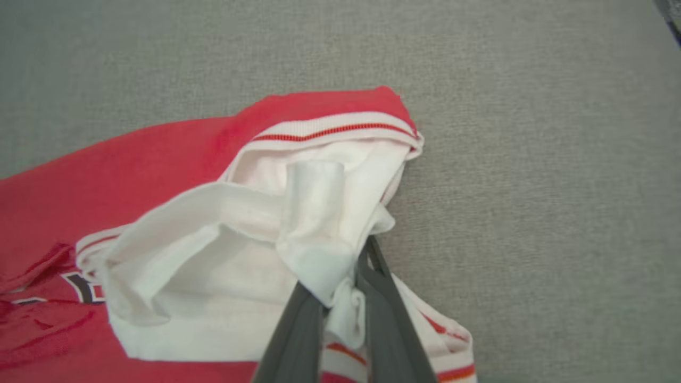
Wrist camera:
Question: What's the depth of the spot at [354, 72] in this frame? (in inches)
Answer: 6.3 in

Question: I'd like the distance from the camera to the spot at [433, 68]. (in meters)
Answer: 0.159 m

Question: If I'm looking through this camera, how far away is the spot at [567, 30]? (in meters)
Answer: 0.164 m

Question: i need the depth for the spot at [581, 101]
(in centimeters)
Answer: 15.1 cm

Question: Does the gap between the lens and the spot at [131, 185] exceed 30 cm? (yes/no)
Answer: no

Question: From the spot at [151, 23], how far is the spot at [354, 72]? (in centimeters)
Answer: 15.3 cm

